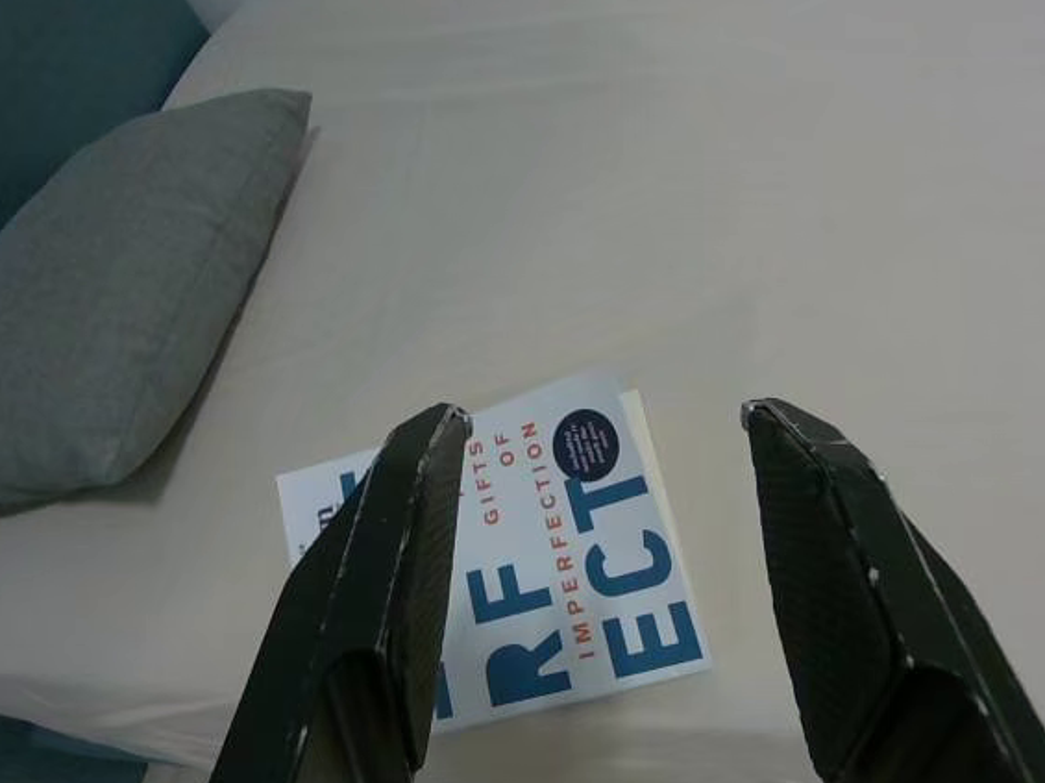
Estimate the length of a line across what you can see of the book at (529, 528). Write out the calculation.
Actual size: about 14.4 cm
Edges: (497, 406), (574, 700)
Apparent size = sqrt((574 - 497)^2 + (700 - 406)^2) = 304 px
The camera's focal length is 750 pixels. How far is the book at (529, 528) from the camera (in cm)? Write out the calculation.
Distance from the camera = focal length * actual size / apparent size = 750 * 14.4 / 304 = 35.5 cm
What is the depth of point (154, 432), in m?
0.486
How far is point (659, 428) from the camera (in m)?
0.403
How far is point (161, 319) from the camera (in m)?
0.514
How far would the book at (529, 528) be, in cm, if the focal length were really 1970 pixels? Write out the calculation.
Distance from the camera = focal length * actual size / apparent size = 1970 * 14.4 / 304 = 93.3 cm
